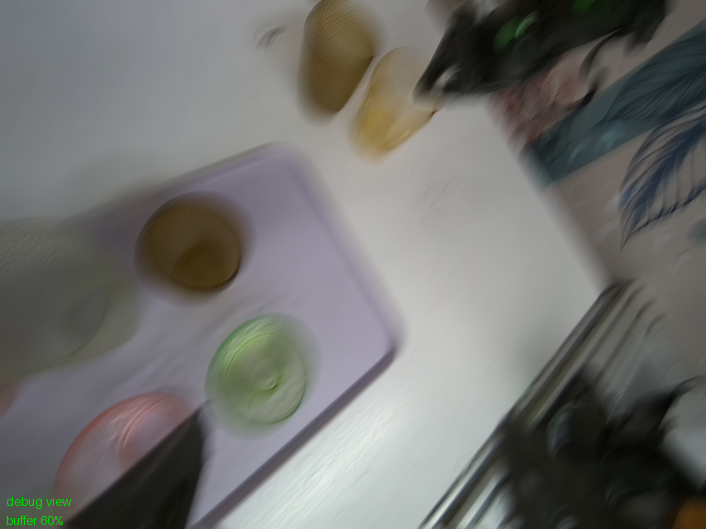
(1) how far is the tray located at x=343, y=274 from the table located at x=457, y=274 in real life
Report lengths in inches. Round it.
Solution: approx. 7 inches
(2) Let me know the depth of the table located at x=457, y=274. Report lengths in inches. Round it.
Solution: approx. 16 inches
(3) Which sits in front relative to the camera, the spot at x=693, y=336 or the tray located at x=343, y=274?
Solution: the tray located at x=343, y=274
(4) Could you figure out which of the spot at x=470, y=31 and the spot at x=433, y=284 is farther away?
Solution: the spot at x=433, y=284
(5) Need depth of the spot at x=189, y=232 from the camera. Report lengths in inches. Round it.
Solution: approx. 11 inches
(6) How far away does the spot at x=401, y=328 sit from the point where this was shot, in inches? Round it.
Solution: approx. 14 inches
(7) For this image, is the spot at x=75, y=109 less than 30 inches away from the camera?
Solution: yes
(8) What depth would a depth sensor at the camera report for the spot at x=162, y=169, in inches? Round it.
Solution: approx. 12 inches
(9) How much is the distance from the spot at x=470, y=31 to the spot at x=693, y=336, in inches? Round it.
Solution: approx. 24 inches
